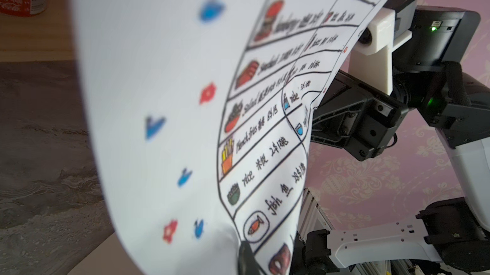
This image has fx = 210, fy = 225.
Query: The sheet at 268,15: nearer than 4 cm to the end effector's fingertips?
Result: no
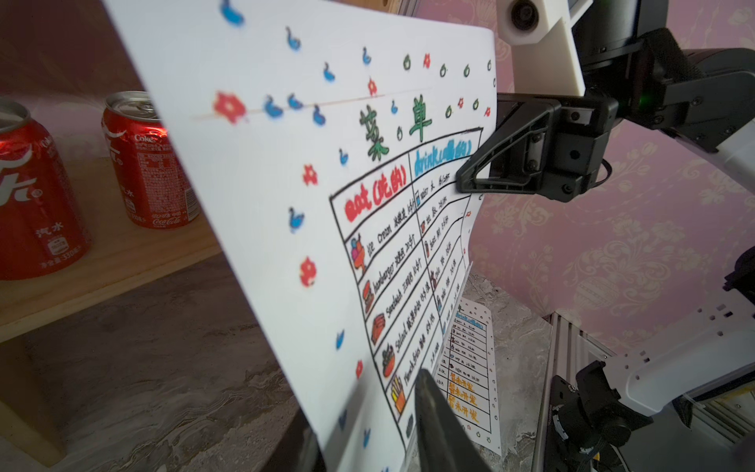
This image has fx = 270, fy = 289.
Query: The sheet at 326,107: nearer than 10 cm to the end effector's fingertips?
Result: yes
